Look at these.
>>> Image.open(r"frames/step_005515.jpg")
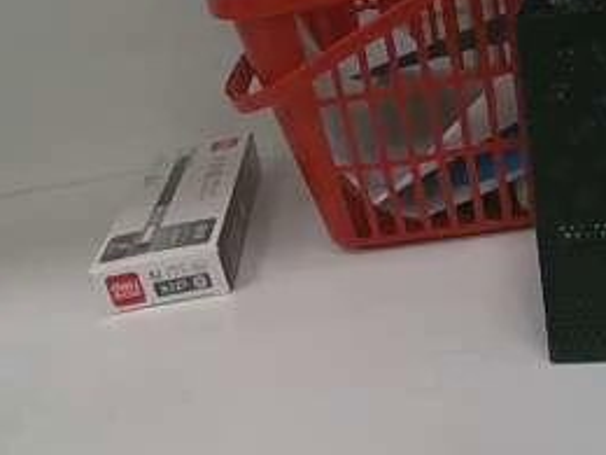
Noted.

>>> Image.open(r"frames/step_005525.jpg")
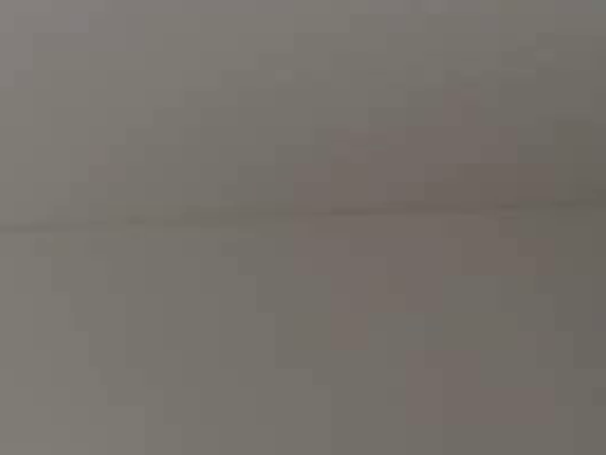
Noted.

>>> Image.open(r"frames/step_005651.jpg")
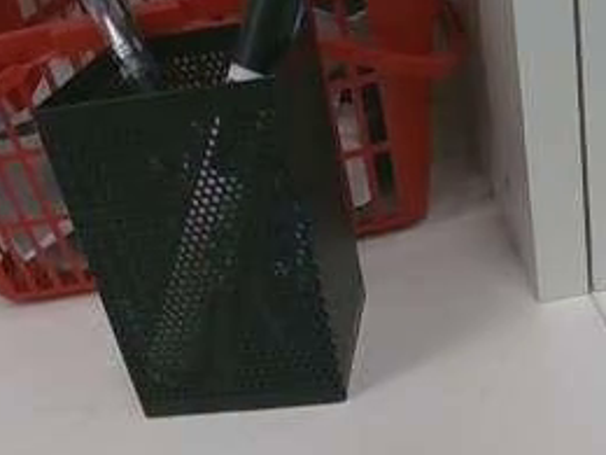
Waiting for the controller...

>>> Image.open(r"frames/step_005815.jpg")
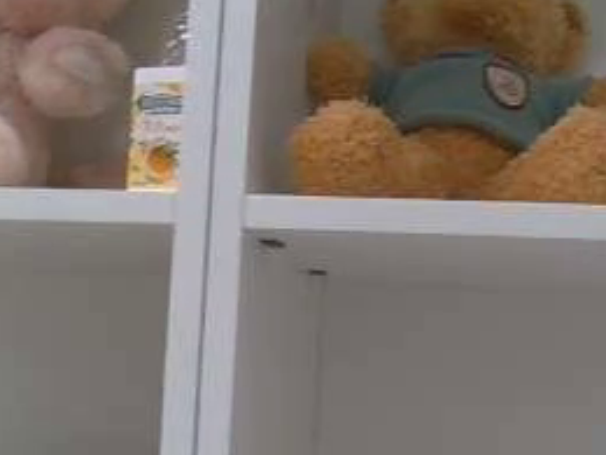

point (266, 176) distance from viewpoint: 53.7 centimeters
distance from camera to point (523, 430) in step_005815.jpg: 67.7 centimeters
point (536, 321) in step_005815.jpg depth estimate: 68.8 centimeters
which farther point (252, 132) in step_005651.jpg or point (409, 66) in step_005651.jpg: point (409, 66) in step_005651.jpg
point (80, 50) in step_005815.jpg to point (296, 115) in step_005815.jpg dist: 15.8 centimeters
